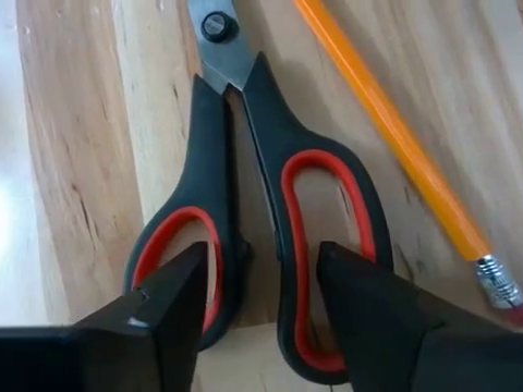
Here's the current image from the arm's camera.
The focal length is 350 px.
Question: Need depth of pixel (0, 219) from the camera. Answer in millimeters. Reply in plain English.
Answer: The camera sees pixel (0, 219) at a depth of 124 millimeters.

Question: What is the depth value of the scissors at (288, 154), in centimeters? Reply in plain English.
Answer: From the lens, the scissors at (288, 154) is about 10.4 centimeters away.

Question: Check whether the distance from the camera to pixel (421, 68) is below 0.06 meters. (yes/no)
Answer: no

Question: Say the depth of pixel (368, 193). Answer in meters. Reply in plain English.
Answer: Along the camera's viewing axis, pixel (368, 193) is 0.101 meters out.

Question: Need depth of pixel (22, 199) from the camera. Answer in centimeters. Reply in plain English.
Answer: From where the picture was taken, pixel (22, 199) is about 12.4 centimeters away.

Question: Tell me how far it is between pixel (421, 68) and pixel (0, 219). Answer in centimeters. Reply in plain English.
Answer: The straight-line distance between pixel (421, 68) and pixel (0, 219) is 15.3 centimeters.

